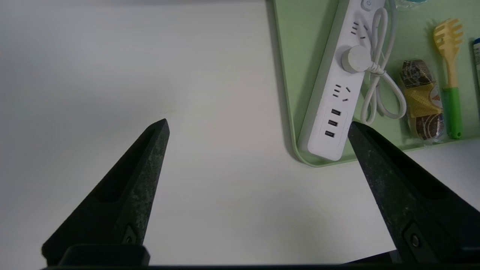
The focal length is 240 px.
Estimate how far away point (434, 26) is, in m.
0.364
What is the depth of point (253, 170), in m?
0.308
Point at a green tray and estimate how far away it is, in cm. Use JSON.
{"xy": [304, 15], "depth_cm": 32.4}
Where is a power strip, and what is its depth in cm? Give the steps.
Pixel: (322, 139)
Edges: (319, 69), (362, 81)
Size in the image = √((362 - 319)² + (81 - 69)²) = 45 px
Physical size ≈ 5.5 cm
Depth = focal length · physical size / size in the image = 240 · 5.5 / 45 = 29.3 cm
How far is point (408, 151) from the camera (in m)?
0.345
